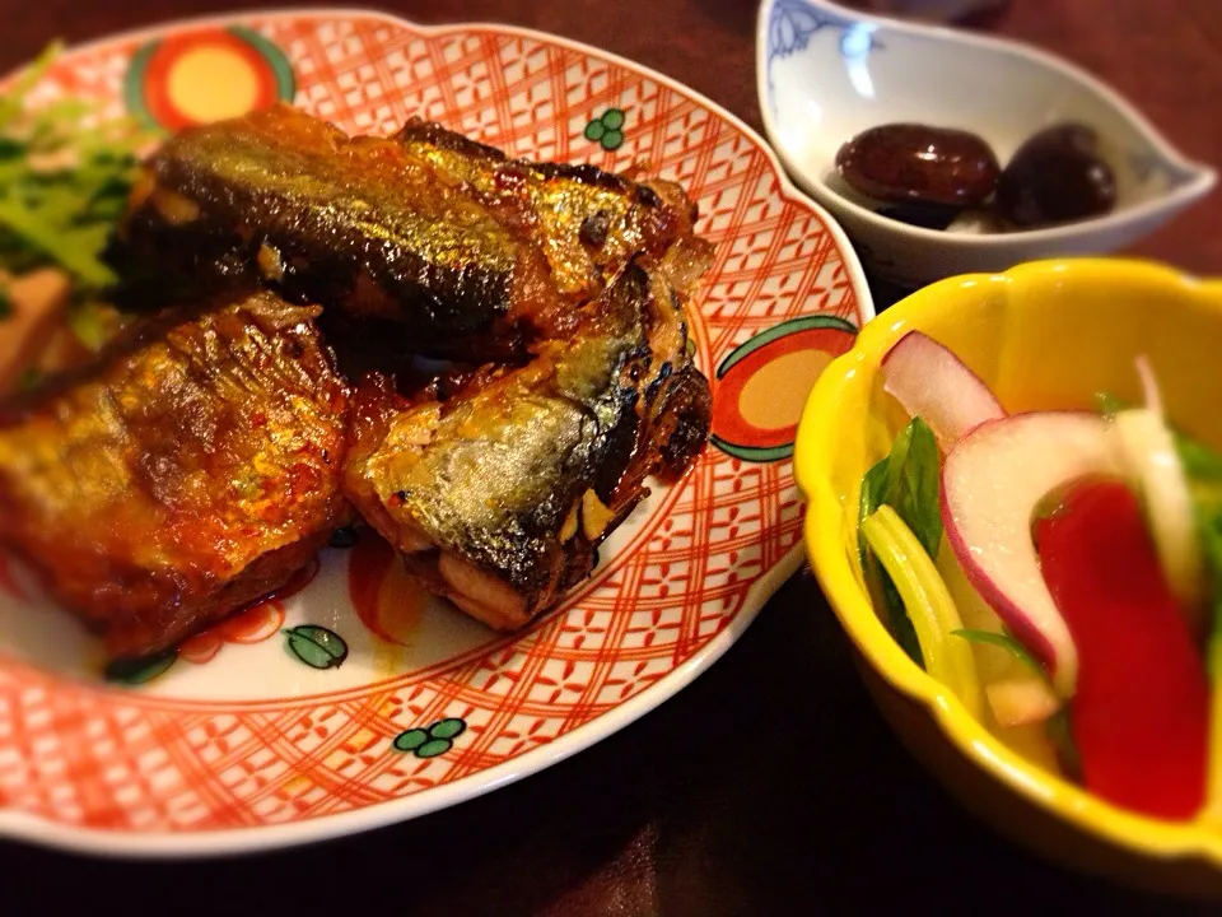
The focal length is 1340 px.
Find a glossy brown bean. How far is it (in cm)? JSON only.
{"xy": [919, 166], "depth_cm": 23.1}
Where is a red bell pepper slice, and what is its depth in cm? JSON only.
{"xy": [1127, 656], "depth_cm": 16.1}
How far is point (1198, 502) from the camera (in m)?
0.161
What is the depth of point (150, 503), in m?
0.192
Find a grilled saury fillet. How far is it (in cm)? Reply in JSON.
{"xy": [400, 228], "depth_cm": 22.2}
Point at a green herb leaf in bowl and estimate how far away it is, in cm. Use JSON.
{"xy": [912, 507], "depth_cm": 18.4}
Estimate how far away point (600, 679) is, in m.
0.203
